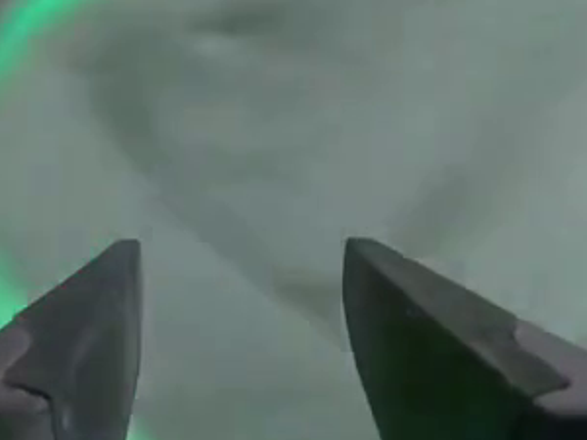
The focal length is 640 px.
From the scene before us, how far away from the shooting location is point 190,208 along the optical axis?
0.667 ft

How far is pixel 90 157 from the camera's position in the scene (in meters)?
0.191

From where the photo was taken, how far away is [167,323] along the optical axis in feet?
0.676

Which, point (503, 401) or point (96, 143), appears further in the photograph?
point (96, 143)

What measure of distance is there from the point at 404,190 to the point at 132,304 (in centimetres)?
15.3

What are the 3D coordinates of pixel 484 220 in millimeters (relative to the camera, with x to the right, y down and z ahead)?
(64, -1, 234)

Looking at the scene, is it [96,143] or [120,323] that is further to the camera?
[96,143]

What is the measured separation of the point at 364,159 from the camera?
220 mm

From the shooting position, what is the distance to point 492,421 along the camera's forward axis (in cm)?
7.2

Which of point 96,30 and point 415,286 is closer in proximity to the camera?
point 415,286

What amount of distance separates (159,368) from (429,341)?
0.143 m

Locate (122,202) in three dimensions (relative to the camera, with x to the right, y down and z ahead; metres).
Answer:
(-0.055, -0.005, 0.196)

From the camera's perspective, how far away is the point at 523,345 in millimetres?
74

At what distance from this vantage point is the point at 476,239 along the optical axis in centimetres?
23.2

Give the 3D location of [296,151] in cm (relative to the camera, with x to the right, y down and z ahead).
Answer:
(0.0, -2.3, 21.0)

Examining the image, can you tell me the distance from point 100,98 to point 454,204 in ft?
0.412

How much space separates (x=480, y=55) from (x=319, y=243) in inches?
3.31

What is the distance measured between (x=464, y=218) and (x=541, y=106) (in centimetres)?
4.7

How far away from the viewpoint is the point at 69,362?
0.204ft

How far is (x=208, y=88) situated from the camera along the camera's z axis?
0.196m
